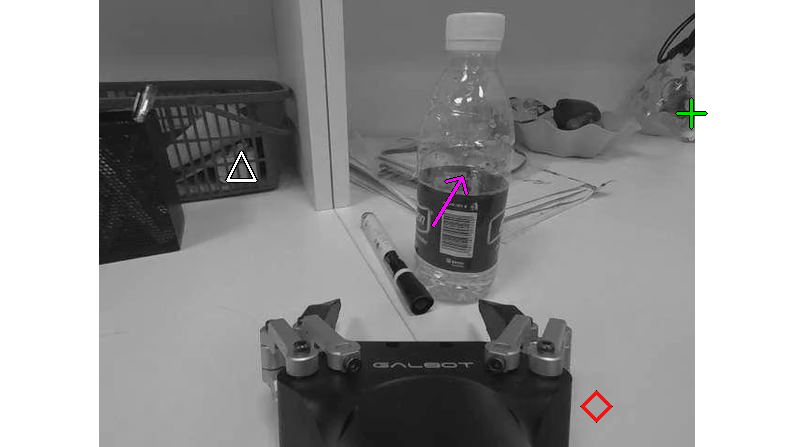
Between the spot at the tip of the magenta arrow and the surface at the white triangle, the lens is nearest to the spot at the tip of the magenta arrow.
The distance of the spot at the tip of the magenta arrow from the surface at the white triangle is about 28.9 cm.
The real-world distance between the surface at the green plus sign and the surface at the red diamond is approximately 75.3 cm.
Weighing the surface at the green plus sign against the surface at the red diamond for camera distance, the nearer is the surface at the red diamond.
